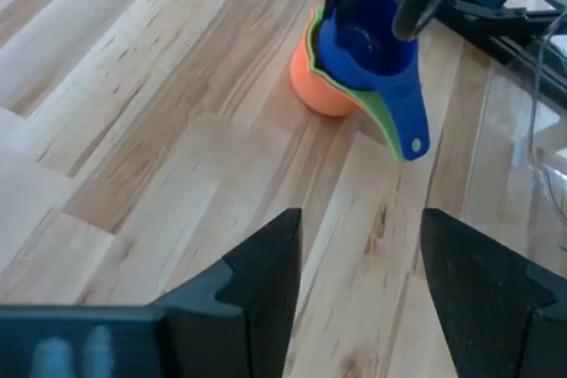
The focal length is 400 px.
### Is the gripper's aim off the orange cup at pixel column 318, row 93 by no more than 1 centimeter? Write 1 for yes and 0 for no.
0

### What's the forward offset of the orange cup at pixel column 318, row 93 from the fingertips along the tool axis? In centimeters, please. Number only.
24.8

